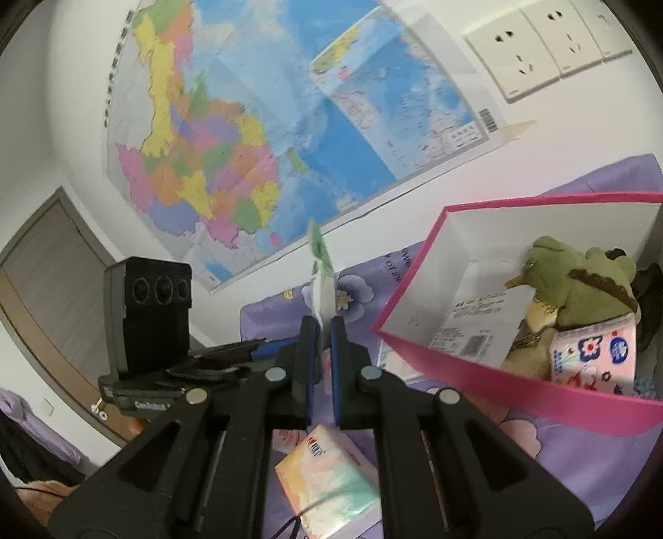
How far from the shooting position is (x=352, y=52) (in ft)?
0.70

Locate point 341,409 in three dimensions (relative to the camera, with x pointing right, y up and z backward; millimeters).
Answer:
(6, -43, -65)

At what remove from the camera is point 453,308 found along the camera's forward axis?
263mm

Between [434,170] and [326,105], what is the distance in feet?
0.51

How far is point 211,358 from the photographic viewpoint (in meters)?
0.18

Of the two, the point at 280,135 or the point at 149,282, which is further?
the point at 280,135

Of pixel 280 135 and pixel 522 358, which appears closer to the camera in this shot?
pixel 522 358

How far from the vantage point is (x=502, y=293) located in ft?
0.61

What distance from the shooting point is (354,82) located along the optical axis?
242 millimetres

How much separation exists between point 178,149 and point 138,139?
172 millimetres

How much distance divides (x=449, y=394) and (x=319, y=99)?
322mm

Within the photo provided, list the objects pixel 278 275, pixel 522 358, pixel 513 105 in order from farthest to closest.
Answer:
pixel 278 275
pixel 513 105
pixel 522 358

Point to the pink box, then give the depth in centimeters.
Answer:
[477,365], 13.3 centimeters

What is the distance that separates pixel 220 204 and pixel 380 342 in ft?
1.32

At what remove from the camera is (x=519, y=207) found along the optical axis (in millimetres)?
199

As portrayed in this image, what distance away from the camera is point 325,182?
0.36 metres

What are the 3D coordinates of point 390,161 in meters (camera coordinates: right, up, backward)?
(0.087, 0.124, -0.297)

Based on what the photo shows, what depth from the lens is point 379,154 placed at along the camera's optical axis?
298 millimetres
